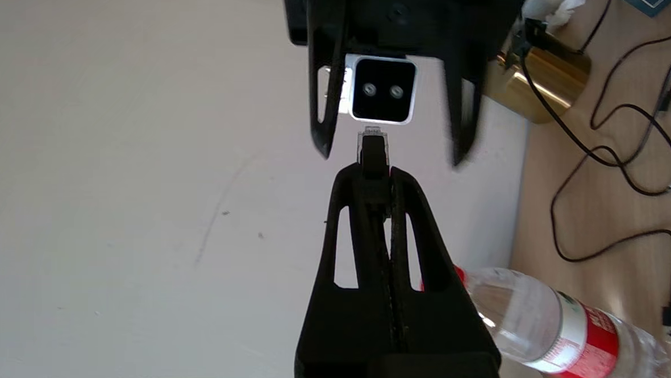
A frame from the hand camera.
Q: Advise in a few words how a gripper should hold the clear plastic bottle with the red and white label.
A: Grip it gently to avoid crushing.
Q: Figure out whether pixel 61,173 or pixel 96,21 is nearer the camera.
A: pixel 61,173
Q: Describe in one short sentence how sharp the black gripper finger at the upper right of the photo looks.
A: It looks blurred.
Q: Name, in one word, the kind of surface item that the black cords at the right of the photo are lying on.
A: Table
